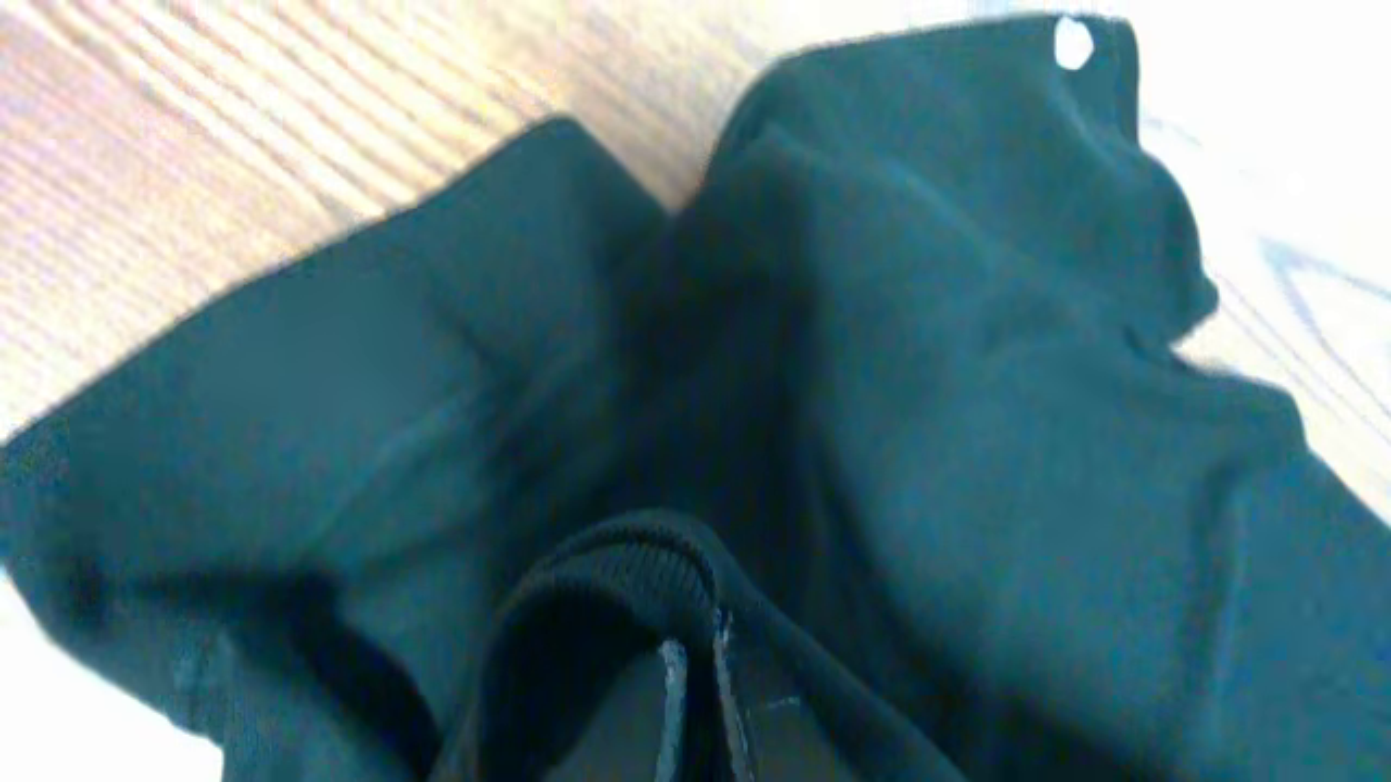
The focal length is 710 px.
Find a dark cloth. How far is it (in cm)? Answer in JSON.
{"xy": [766, 470], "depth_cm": 22.2}
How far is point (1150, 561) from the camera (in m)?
0.26
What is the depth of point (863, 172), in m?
0.25
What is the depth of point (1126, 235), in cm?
27.9
